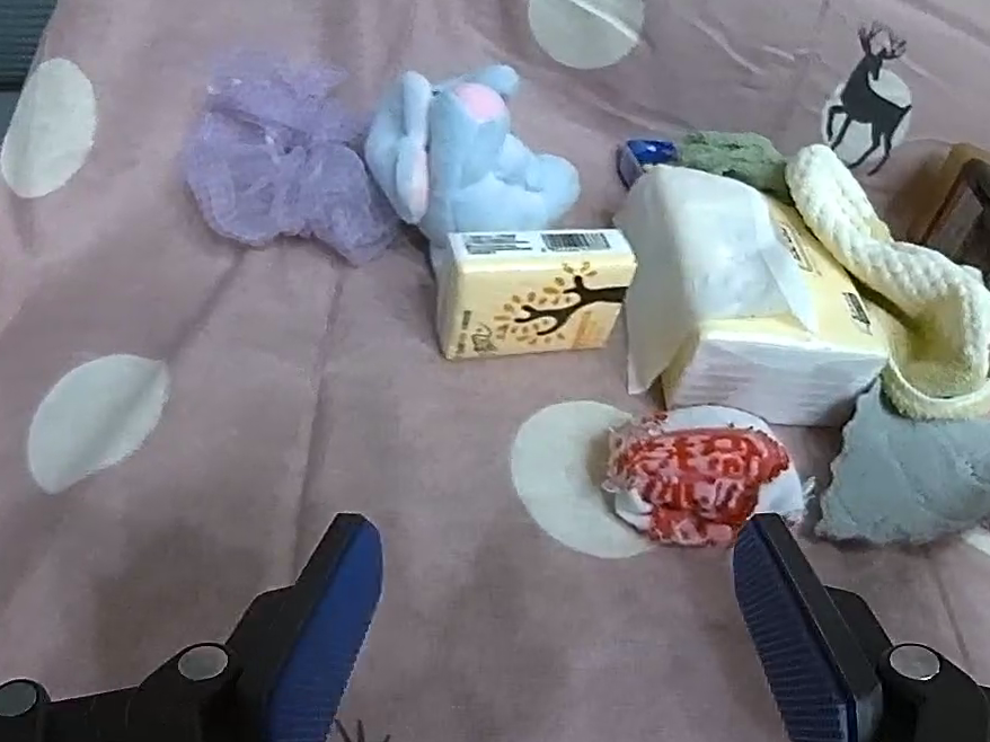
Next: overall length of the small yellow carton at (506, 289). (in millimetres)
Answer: 77 millimetres
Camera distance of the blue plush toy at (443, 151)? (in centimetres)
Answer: 28.0 centimetres
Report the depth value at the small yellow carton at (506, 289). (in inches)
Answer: 10.5 inches
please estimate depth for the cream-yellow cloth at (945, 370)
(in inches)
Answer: 10.5 inches
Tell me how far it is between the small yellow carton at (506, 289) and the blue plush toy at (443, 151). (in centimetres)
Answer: 6.7 centimetres
